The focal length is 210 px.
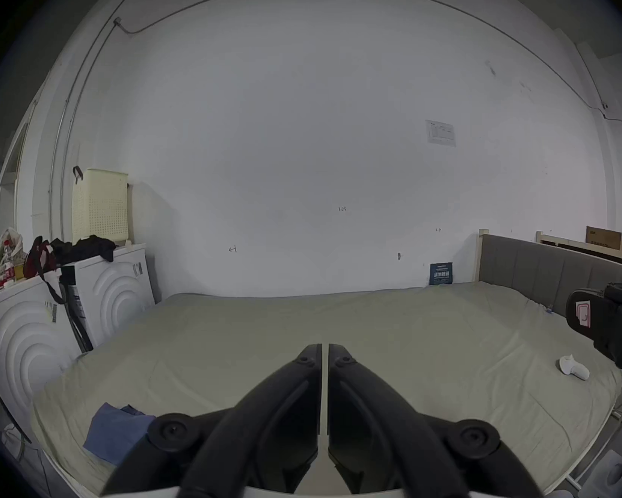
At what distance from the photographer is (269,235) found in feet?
3.88

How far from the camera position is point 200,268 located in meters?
1.22

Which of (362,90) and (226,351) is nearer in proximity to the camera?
(226,351)

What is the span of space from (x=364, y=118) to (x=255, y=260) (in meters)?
1.05

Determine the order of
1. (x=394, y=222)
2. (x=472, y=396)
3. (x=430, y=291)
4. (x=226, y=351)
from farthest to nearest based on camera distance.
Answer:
(x=394, y=222)
(x=430, y=291)
(x=226, y=351)
(x=472, y=396)

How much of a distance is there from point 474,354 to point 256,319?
2.729ft

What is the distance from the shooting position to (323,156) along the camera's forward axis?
1120mm

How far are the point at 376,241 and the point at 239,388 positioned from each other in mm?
1000

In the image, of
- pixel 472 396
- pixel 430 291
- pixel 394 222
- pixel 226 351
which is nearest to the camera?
pixel 472 396

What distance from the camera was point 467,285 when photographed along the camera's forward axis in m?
1.06

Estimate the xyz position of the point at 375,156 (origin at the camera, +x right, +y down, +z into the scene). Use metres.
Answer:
(0.360, -0.536, 1.111)

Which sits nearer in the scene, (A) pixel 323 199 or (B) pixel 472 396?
(B) pixel 472 396

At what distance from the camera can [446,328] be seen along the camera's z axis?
648 mm

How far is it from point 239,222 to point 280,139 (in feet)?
1.72

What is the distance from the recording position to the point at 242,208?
3.831 ft

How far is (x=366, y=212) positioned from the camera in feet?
3.80

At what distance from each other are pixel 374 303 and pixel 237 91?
1.47 m

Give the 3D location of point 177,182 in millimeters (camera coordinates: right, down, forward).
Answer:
(-854, -428, 1150)

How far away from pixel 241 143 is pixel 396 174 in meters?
0.92

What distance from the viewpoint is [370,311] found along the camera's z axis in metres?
0.88

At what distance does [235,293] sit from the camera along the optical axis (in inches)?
48.56

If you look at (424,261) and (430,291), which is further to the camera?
(424,261)

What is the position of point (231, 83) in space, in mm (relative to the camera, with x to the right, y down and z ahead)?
(-534, -1066, 1048)
